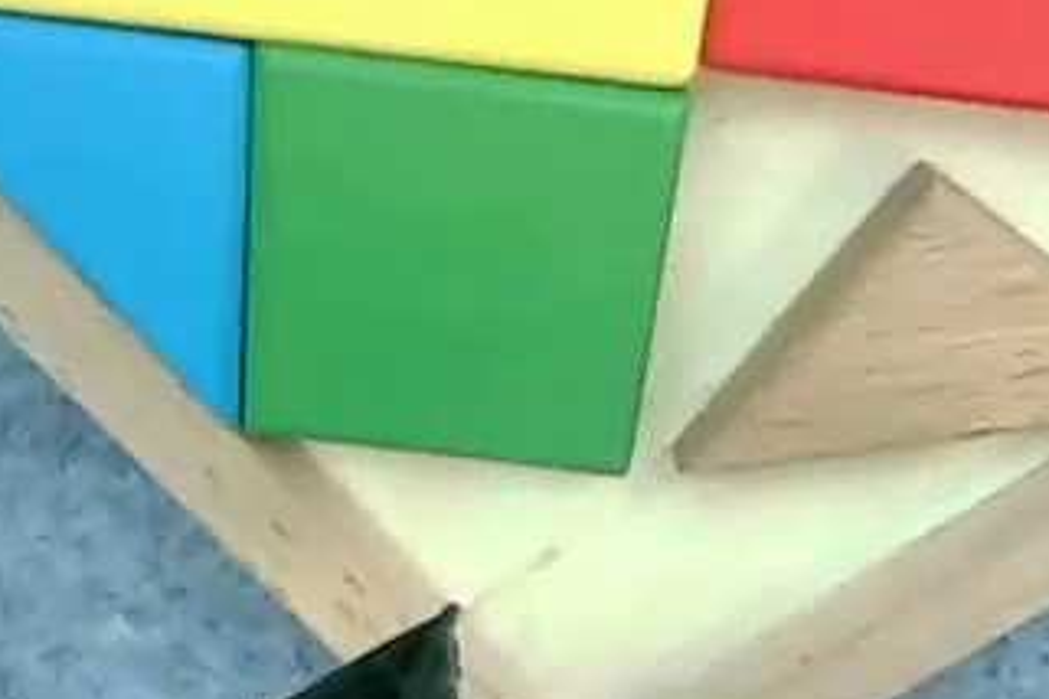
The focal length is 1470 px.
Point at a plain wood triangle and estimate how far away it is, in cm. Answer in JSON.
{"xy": [949, 328], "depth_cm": 12.7}
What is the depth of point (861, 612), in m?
0.14
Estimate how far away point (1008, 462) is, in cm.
13.9
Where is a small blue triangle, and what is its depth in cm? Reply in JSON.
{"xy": [89, 171], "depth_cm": 12.3}
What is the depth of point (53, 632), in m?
0.16
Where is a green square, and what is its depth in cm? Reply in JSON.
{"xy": [462, 259], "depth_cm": 12.5}
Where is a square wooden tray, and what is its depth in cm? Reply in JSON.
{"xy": [988, 596], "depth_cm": 13.8}
